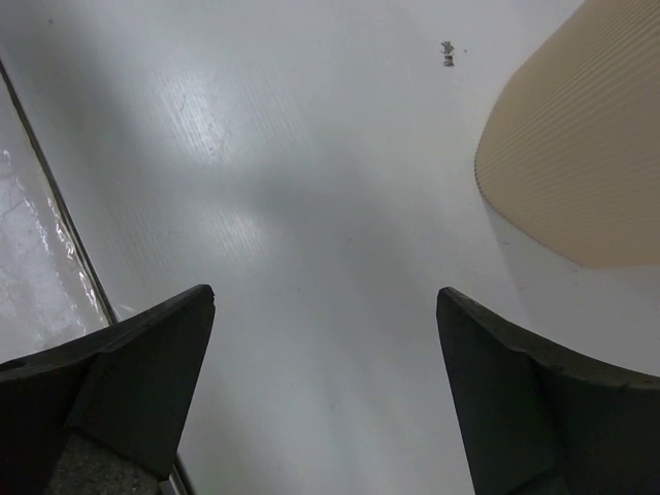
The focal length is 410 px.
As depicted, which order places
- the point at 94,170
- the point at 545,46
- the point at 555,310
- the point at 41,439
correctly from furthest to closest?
the point at 555,310
the point at 545,46
the point at 94,170
the point at 41,439

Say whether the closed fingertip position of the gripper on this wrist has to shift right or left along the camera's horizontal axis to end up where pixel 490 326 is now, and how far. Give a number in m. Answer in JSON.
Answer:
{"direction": "right", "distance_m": 0.044}

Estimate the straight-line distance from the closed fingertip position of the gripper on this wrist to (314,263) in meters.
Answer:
0.201

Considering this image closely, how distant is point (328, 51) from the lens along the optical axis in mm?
388

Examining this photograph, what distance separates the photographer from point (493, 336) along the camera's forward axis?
0.095 m

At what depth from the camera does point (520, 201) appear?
36.2 centimetres

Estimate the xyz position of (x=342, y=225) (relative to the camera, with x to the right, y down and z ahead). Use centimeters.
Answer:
(0.3, -1.7, 36.2)

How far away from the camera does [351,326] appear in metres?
0.348

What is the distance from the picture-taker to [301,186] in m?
0.359

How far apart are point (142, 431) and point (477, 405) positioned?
8.4 centimetres

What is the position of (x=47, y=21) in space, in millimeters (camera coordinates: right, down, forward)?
(-243, -186, 334)

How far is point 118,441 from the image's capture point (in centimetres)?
8.6

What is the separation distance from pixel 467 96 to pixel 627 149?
0.198 m

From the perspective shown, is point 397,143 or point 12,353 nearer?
point 12,353

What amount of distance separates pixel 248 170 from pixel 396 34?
211 millimetres

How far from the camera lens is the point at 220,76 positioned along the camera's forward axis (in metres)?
0.359

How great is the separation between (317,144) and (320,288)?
130mm

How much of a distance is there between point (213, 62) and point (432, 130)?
0.214m

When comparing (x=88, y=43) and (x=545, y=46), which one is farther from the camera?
(x=545, y=46)

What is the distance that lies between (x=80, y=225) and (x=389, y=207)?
25.6 cm

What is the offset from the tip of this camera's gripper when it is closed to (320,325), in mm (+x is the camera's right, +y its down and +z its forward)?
(-10, 49, 193)

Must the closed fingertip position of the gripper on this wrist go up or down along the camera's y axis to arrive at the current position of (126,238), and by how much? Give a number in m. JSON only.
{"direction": "up", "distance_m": 0.024}

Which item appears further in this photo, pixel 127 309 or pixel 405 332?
pixel 405 332

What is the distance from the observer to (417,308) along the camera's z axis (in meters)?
0.364

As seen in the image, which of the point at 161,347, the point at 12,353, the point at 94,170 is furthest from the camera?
the point at 94,170

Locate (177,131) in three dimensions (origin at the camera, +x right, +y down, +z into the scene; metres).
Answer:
(-0.137, -0.096, 0.343)

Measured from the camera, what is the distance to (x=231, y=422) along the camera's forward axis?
31.4cm
